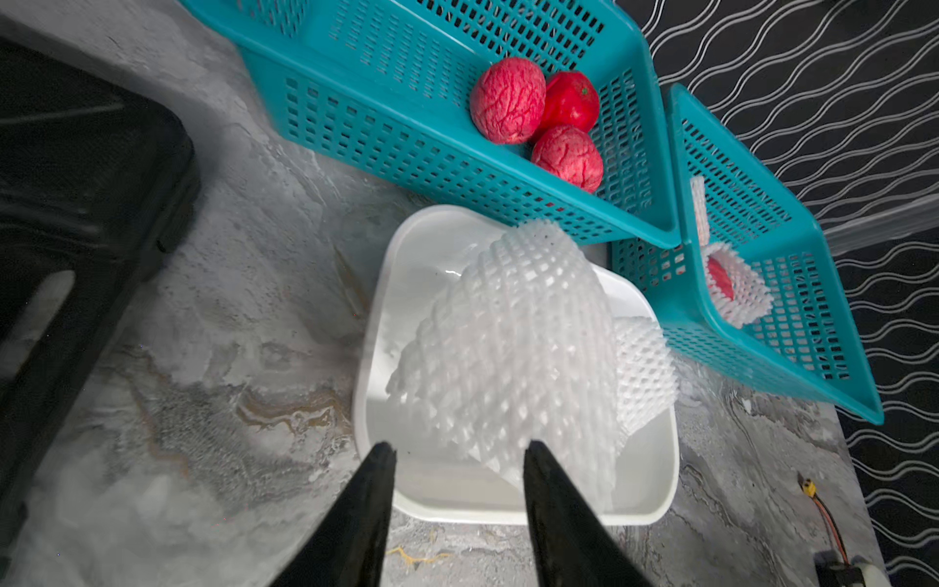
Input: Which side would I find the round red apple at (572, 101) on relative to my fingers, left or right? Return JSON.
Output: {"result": "right"}
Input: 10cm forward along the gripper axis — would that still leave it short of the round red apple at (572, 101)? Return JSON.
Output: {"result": true}
